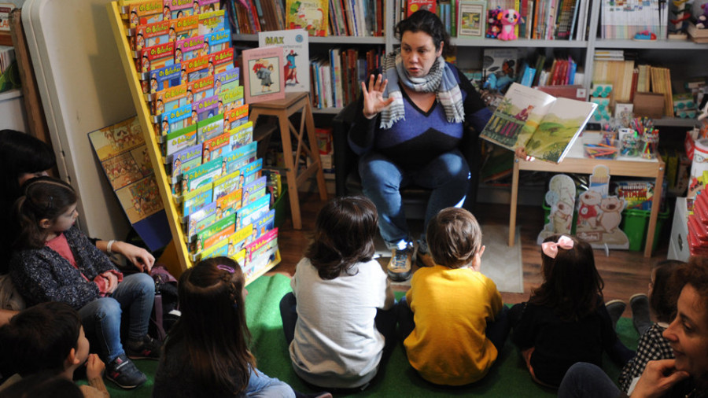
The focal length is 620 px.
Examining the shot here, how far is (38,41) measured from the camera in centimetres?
233

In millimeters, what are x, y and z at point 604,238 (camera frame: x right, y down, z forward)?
(1279, 203, 3189)

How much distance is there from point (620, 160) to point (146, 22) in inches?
86.7

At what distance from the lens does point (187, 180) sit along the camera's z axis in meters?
2.53

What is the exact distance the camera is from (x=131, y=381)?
2.26 meters

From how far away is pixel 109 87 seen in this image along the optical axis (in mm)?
2641

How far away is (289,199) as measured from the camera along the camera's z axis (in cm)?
348

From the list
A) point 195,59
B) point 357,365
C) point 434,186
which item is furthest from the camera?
point 434,186

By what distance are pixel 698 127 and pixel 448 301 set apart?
1.94m

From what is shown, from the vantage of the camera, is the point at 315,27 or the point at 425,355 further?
the point at 315,27

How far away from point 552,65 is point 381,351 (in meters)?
1.98

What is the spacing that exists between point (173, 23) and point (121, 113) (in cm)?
53

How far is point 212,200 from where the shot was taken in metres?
2.67

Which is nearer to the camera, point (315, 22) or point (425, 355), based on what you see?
point (425, 355)

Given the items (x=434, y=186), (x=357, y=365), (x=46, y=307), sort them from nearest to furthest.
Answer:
(x=46, y=307)
(x=357, y=365)
(x=434, y=186)

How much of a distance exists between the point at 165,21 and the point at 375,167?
1143 mm

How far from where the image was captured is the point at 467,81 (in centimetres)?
315

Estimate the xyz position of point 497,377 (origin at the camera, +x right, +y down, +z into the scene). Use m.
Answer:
(0.53, 0.65, 2.29)

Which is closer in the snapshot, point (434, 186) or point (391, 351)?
point (391, 351)

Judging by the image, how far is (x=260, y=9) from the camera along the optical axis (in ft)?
11.9

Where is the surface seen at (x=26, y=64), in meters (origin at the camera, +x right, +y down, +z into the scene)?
(-1.24, -0.51, 2.37)

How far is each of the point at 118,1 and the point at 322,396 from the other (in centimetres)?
157

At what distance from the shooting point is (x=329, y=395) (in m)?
2.12
